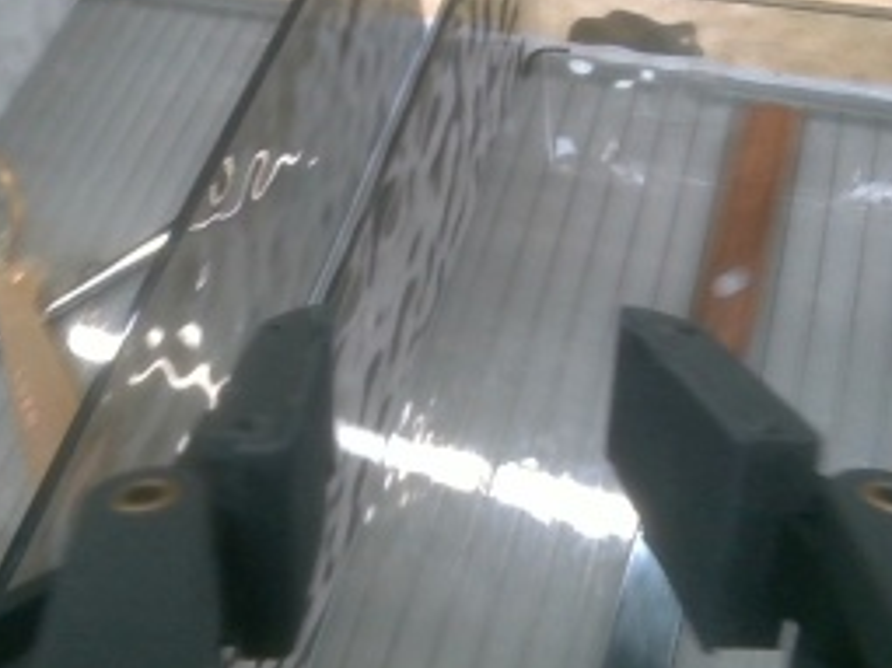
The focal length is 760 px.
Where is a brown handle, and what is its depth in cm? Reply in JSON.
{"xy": [764, 159], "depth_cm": 22.8}
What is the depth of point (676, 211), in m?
0.226
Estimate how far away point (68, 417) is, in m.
0.217
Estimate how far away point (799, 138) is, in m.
0.229
